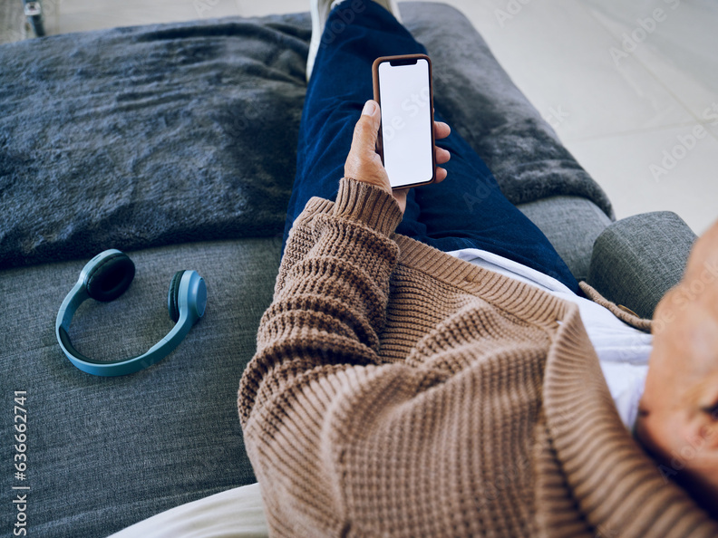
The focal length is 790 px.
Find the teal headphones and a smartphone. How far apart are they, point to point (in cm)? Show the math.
Teal headphones: at (111, 288), depth ~ 83.7 cm
Smartphone: at (405, 118), depth ~ 87.8 cm
Gap across the image ~ 36.4 cm
Depth gap = 87.8 - 83.7 = 4.1 cm
Total distance = sqrt(gap across the image**2 + depth gap**2) = sqrt(36.4**2 + 4.1**2) = 36.6 cm
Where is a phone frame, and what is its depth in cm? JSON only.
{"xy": [431, 111], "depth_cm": 87.6}
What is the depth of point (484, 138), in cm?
108.6
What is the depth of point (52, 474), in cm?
72.5
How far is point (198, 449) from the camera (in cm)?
75.5
